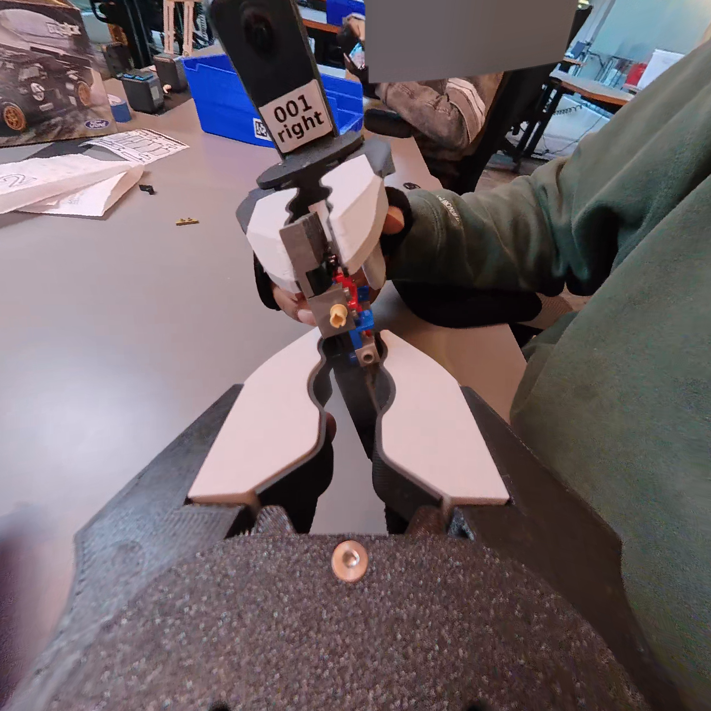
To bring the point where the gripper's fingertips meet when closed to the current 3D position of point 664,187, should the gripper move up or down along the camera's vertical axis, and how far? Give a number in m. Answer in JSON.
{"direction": "up", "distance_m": 0.106}

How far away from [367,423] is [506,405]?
0.188m

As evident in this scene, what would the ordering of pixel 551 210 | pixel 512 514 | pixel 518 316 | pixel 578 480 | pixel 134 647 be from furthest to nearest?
pixel 518 316, pixel 551 210, pixel 578 480, pixel 512 514, pixel 134 647

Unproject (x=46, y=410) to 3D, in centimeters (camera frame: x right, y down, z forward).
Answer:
(-20.6, 3.7, 19.9)

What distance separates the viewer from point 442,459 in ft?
0.232

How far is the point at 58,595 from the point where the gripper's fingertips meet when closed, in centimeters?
19.2

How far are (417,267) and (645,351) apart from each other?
17.2 centimetres

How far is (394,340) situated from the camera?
11.6 cm

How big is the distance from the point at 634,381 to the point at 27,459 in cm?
37.0

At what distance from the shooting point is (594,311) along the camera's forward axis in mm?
218

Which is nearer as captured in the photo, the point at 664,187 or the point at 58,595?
the point at 58,595

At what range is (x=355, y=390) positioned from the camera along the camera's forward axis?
0.120 metres

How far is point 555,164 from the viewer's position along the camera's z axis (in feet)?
0.962

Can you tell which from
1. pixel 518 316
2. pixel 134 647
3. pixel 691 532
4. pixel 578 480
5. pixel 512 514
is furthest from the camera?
pixel 518 316

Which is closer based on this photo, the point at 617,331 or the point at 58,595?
the point at 58,595

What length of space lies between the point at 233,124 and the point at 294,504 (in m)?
0.710

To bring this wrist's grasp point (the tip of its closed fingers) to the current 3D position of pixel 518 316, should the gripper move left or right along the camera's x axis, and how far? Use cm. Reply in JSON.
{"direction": "right", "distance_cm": 18.7}

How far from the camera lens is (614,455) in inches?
7.07

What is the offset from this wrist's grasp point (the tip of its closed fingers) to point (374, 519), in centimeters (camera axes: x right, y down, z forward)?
(1.3, 11.3, 4.5)

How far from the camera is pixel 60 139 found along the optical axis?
1.455ft

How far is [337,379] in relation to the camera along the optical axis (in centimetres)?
12.0

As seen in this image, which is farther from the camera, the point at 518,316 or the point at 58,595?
the point at 518,316

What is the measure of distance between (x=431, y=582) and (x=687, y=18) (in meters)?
6.494

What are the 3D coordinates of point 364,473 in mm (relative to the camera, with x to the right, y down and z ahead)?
(6, 81, 206)

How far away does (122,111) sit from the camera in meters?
0.546

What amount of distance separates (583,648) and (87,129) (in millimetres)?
717

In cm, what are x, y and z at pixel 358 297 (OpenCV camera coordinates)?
(0.1, -2.3, 11.7)
